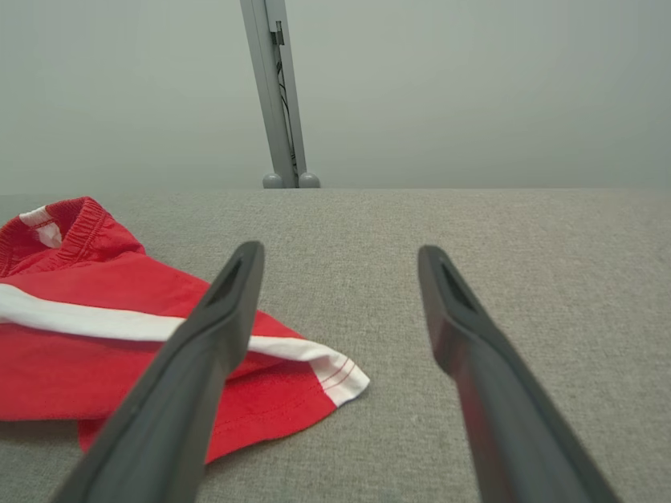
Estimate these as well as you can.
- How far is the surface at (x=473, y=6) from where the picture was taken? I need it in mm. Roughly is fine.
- around 521 mm
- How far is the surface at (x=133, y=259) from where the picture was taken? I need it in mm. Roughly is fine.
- around 256 mm
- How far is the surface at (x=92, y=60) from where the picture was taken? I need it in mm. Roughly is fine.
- around 646 mm
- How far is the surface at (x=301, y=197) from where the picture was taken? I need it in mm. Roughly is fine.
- around 425 mm
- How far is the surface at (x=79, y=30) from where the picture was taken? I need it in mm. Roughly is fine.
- around 616 mm
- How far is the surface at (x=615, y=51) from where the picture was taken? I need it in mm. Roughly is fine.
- around 525 mm
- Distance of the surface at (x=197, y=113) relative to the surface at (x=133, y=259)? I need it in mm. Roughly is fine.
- around 507 mm
